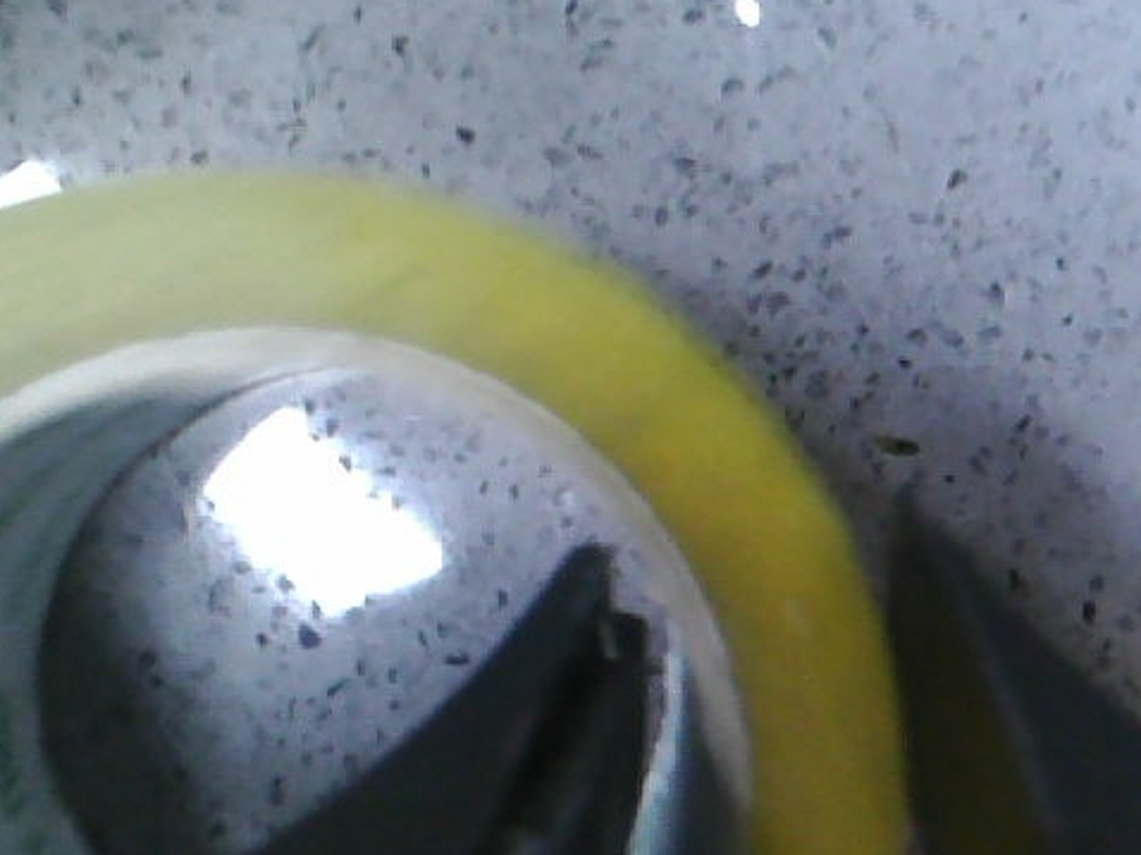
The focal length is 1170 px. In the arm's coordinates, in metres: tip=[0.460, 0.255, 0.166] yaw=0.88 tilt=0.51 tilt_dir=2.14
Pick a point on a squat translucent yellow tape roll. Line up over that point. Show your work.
Squat translucent yellow tape roll: pixel (96, 271)
Going straight down, the gripper lands at: (769, 627)
Gap right in the picture: about -0.058 m
Gap up in the picture: about 0.034 m
Picture right, in the arm's axes = (cos(yaw), sin(yaw)) = (cos(0.88), sin(0.88)) = (0.637, 0.771)
Picture up, in the arm's axes = (-sin(yaw), cos(yaw)) = (-0.771, 0.637)
Move = gap right * picture right + gap up * picture up = -0.058 * (0.637, 0.771) + 0.034 * (-0.771, 0.637) = (-0.063, -0.023) m
Goal = tip + move = (0.460, 0.255) + (-0.063, -0.023) = (0.397, 0.232) m
Distance to move = sqrt((-0.063)^2 + (-0.023)^2) = 0.067 m
Lined up to begin with (within 0.02 m)? 0.067 >= 0.02, so no
